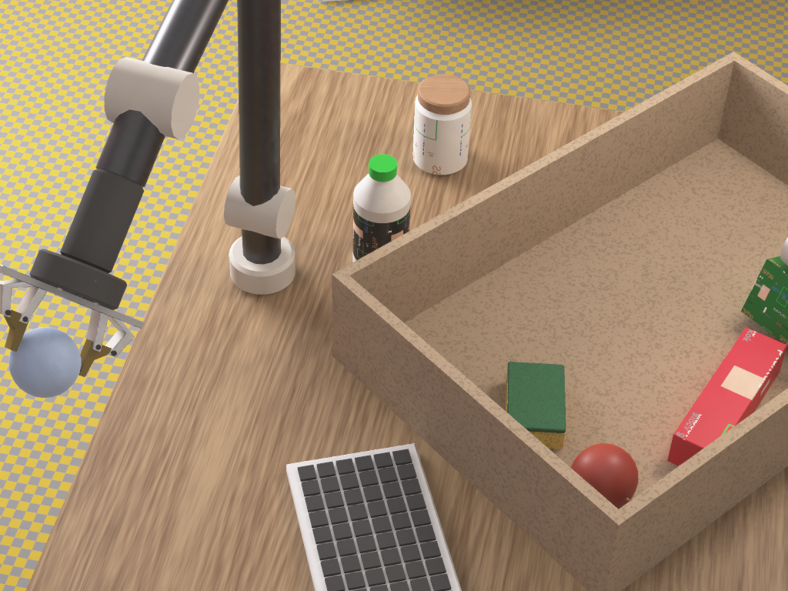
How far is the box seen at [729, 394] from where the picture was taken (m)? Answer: 1.63m
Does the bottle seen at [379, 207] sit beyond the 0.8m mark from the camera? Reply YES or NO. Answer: YES
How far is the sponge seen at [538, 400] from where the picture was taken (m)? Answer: 1.63m
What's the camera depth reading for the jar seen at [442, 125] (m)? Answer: 1.86m
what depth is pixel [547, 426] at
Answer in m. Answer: 1.61m
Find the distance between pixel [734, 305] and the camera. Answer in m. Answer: 1.78m
